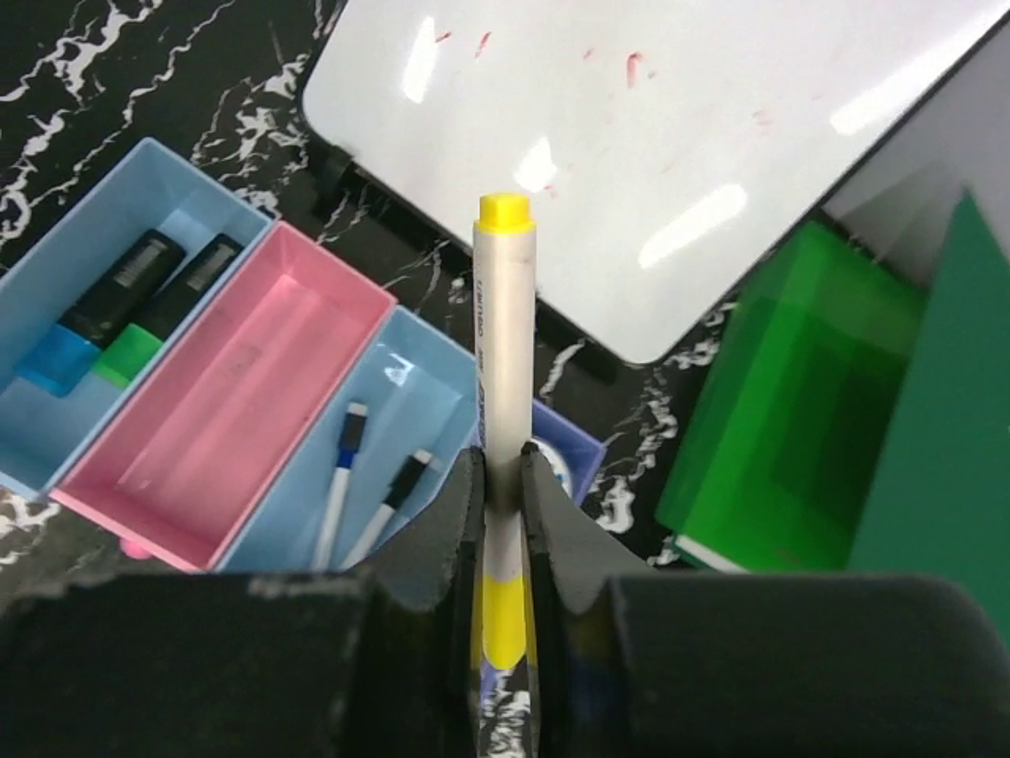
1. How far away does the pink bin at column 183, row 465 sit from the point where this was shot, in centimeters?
34.8 centimeters
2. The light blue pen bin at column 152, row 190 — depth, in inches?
13.2 inches
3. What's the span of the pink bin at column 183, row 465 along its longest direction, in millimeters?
168 millimeters
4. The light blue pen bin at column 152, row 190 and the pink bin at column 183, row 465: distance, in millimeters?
153 millimeters
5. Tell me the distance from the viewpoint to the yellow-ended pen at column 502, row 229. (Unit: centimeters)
12.0 centimeters
